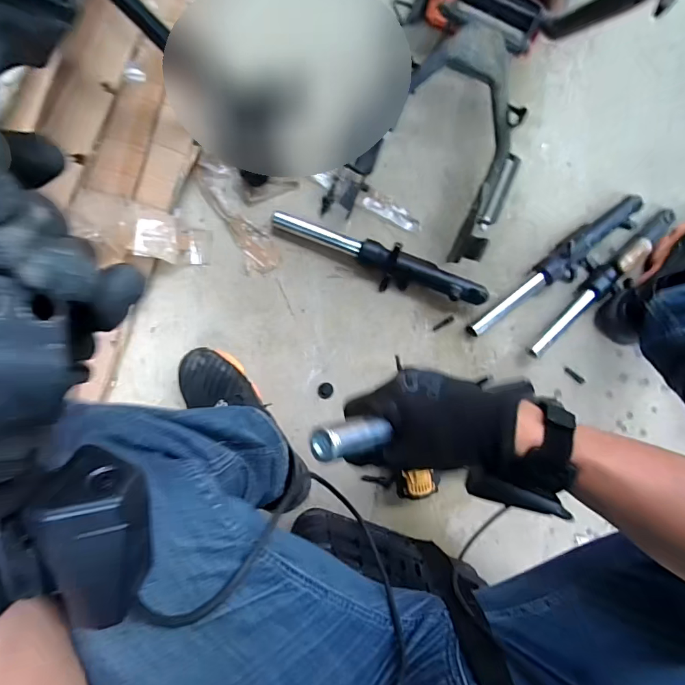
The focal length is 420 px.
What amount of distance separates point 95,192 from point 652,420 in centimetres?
95.6

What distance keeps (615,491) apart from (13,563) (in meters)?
0.331

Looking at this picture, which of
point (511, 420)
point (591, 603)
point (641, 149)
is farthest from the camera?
point (641, 149)

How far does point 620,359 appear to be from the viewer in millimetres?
727

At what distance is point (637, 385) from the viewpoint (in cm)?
73.6

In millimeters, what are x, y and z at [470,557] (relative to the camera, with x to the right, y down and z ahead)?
(203, 343, 675)

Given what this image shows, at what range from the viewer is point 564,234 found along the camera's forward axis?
2.408 ft

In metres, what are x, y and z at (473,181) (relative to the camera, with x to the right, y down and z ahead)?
(0.222, -0.273, 0.719)

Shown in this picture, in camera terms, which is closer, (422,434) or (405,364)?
(422,434)

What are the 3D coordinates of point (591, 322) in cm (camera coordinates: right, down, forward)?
(42.1, -3.4, 71.8)

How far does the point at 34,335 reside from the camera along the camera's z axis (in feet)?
0.412

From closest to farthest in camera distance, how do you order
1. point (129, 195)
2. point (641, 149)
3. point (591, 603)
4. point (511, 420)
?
point (511, 420)
point (591, 603)
point (129, 195)
point (641, 149)

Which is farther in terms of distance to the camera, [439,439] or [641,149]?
[641,149]

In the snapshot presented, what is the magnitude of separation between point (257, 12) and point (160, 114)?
0.839ft

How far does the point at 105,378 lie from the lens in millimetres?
618

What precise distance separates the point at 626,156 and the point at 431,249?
0.413 metres

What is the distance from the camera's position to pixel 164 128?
628 millimetres

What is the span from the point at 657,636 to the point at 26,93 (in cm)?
77.5

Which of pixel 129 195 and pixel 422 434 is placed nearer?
pixel 422 434

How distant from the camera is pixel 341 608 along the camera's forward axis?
0.331 meters

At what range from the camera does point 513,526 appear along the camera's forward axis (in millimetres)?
683

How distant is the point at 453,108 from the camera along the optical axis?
721 mm

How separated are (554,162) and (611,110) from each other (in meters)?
0.142
